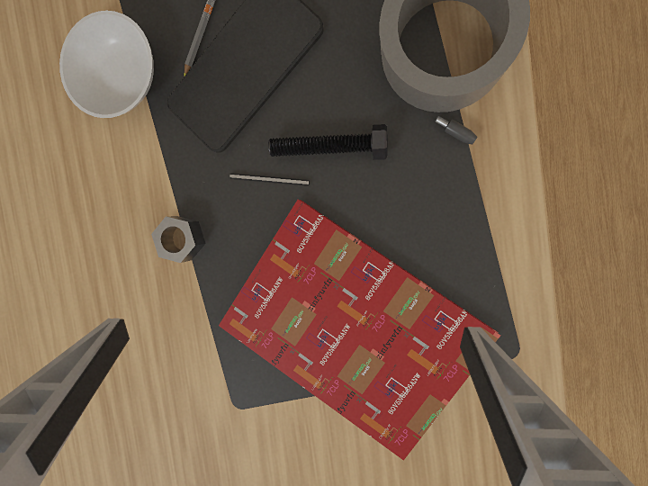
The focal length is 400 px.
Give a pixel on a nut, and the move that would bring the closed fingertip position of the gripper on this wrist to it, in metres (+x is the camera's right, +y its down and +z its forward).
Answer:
(167,241), offset (-0.138, -0.027, 0.263)

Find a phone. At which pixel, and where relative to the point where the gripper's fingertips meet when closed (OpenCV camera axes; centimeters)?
(243, 68), offset (-6.2, -17.9, 23.9)

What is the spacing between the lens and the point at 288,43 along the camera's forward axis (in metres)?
0.344

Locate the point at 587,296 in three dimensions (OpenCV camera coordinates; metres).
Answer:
(0.662, 0.135, 1.009)

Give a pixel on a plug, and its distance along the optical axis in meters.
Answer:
(457,130), 0.323 meters

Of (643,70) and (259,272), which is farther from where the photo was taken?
(643,70)

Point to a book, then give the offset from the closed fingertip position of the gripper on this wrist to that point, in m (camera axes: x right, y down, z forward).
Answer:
(353, 328), offset (0.034, 0.050, 0.239)

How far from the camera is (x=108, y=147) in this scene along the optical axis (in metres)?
0.393

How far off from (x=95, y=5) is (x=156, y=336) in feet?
1.063

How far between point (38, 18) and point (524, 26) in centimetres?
44.2

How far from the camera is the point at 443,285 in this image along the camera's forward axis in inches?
13.61

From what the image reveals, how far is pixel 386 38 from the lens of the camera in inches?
11.50

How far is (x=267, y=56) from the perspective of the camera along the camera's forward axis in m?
0.348

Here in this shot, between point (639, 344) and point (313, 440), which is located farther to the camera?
point (639, 344)

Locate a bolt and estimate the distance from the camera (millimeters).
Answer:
[333, 144], 334 millimeters

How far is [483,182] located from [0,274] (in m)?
0.493

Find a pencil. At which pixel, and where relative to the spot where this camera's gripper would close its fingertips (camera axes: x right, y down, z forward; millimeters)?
[199, 35], offset (-103, -212, 246)

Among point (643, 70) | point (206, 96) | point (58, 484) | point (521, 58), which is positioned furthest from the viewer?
point (643, 70)

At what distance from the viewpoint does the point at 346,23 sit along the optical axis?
343 millimetres

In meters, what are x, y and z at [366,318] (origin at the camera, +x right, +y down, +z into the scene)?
(0.037, 0.066, 0.350)

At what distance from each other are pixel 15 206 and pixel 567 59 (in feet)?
3.756

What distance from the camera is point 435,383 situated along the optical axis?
34.4 centimetres

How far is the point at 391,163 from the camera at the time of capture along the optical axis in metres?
0.345
